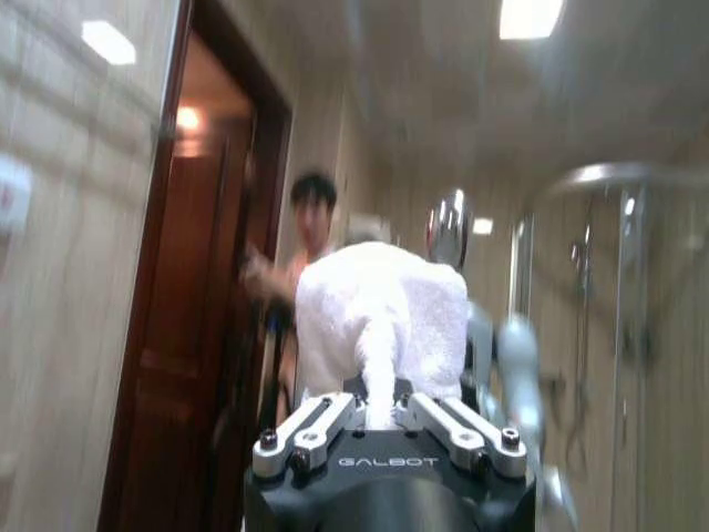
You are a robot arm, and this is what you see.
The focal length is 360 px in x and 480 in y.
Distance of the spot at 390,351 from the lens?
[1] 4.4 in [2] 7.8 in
[2] 7.8 in

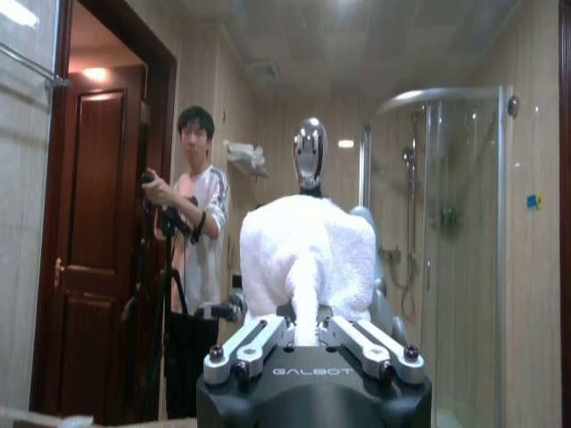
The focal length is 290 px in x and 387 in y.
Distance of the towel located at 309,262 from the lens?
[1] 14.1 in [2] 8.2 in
[2] 8.2 in

